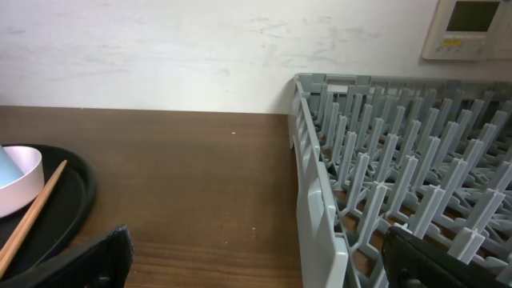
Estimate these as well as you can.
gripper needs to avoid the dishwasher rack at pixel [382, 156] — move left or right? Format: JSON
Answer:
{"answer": "left"}
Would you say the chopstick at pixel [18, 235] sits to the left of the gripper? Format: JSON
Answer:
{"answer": true}
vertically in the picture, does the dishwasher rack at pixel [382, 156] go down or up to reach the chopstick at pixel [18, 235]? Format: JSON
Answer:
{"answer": "down"}
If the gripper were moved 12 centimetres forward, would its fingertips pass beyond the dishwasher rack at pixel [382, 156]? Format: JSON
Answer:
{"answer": false}
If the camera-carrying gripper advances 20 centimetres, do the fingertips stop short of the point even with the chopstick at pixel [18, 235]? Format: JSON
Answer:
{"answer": false}
